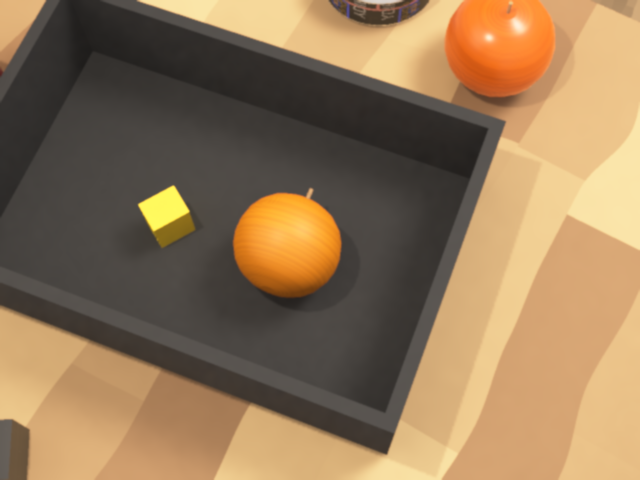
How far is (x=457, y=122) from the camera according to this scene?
570 millimetres

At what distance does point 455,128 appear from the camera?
22.71 inches

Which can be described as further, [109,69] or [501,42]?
[109,69]

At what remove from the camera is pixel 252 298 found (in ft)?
1.969

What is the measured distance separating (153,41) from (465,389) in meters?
0.303

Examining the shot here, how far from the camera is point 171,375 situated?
0.586 meters

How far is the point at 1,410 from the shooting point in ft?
1.899

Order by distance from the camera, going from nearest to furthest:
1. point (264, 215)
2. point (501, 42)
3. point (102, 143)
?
1. point (264, 215)
2. point (501, 42)
3. point (102, 143)

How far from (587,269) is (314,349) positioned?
0.185m

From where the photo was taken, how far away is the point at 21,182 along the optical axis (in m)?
0.632

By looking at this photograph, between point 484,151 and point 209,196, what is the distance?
18.7cm

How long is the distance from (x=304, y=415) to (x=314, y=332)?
0.062m

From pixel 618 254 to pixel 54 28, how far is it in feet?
1.292

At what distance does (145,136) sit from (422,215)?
0.197 m

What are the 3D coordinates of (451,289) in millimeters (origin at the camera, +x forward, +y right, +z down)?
(604, 85, 32)

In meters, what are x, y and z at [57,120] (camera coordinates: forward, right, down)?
(0.649, -0.182, -0.083)

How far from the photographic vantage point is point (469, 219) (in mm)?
541

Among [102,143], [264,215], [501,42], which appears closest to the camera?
[264,215]

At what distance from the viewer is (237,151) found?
639mm

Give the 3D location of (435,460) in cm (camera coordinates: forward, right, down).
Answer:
(56.5, 6.9, 13.3)

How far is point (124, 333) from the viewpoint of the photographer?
0.529 m

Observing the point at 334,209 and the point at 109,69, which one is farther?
the point at 109,69
